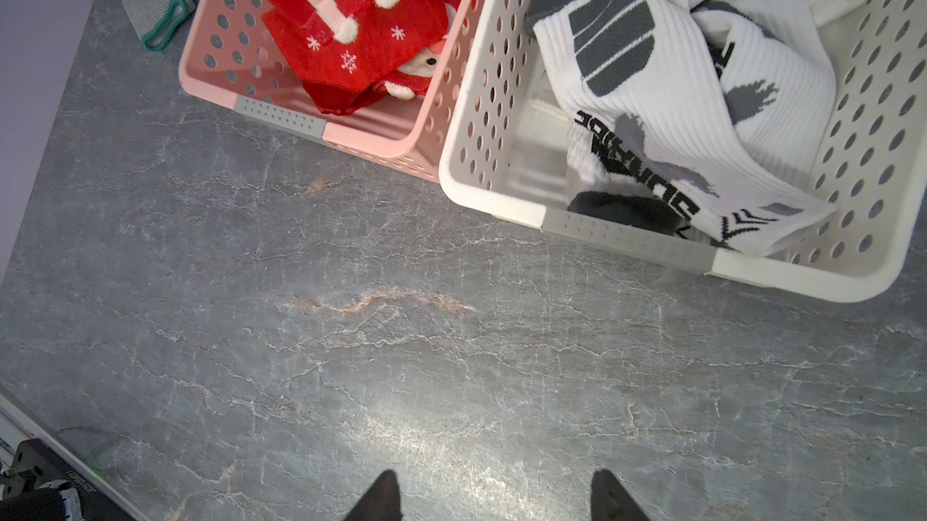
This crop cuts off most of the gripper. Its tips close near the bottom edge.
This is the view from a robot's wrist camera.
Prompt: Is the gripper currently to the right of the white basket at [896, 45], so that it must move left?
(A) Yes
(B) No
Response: (B) No

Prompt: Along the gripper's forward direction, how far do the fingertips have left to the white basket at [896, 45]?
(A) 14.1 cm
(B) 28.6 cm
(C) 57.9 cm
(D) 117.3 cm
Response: (A) 14.1 cm

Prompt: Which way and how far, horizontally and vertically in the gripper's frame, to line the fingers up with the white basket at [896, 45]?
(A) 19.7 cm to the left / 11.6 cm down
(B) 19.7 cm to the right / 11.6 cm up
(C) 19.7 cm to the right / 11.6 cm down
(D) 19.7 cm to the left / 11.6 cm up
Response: (B) 19.7 cm to the right / 11.6 cm up

